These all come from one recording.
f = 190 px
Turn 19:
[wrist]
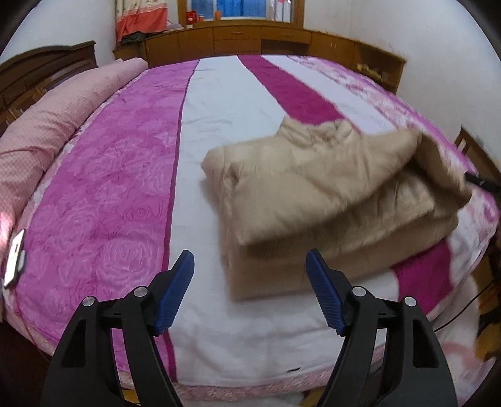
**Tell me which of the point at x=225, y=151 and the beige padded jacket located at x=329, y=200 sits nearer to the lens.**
The beige padded jacket located at x=329, y=200

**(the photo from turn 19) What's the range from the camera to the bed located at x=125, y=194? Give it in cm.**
29.1cm

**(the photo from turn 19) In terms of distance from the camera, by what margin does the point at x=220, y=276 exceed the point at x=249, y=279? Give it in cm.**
4.2cm

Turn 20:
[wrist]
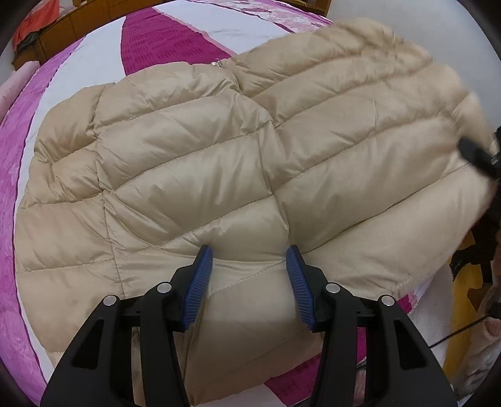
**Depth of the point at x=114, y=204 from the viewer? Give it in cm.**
10.6cm

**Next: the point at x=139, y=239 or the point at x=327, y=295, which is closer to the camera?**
The point at x=327, y=295

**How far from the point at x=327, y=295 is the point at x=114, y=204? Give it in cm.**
13.2cm

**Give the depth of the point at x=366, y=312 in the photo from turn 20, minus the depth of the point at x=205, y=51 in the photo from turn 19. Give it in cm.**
-147.3cm

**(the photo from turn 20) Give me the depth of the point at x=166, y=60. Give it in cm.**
24.0cm

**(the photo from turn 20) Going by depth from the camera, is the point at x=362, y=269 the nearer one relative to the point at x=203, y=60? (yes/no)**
Yes

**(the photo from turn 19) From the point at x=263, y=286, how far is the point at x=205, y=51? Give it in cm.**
222.5cm

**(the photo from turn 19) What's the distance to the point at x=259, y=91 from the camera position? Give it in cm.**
56.4cm

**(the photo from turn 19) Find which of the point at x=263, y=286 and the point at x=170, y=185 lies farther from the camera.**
The point at x=170, y=185

